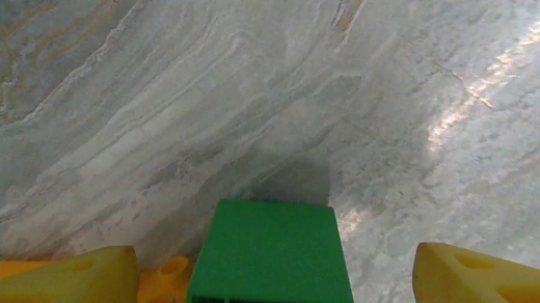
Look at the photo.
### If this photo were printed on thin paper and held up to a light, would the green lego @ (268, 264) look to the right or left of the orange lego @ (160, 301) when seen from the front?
Right

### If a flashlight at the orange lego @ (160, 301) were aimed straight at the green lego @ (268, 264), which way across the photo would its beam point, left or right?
Right

